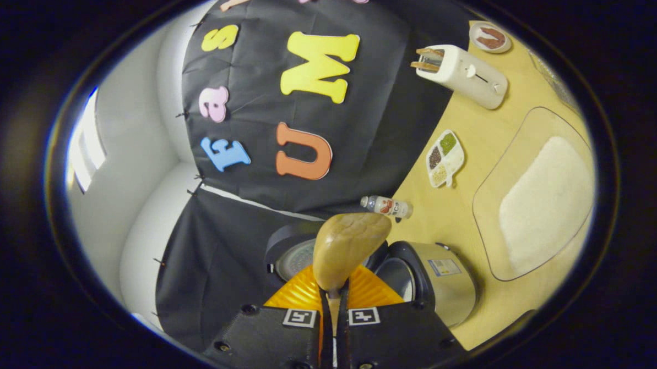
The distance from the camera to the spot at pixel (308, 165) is 87.2cm.
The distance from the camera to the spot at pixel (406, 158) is 70.8cm.
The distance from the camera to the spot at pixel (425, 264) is 22.4cm.
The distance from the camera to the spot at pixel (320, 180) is 91.3cm.
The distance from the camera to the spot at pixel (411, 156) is 69.3cm.
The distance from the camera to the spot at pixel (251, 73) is 61.2cm.
